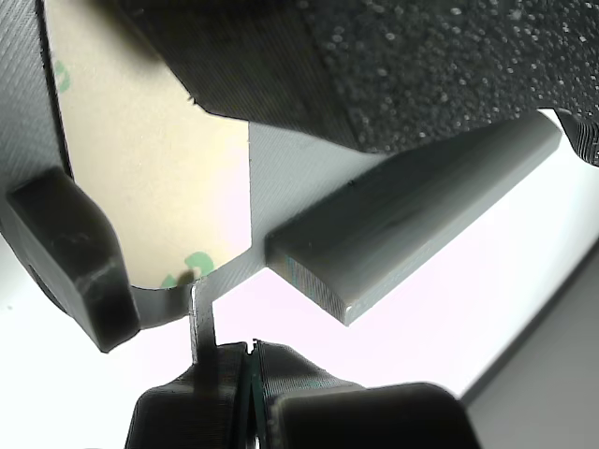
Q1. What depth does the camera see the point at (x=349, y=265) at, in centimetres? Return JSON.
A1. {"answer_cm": 11.8}

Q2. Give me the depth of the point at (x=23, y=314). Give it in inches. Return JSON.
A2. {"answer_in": 6.1}

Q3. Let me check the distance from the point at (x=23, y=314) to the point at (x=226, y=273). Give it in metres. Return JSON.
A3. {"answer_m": 0.073}

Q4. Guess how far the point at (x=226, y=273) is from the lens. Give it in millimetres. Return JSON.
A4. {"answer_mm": 118}

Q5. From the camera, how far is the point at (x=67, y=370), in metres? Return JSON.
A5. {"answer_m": 0.180}

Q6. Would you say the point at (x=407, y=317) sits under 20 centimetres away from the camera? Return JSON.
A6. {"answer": false}

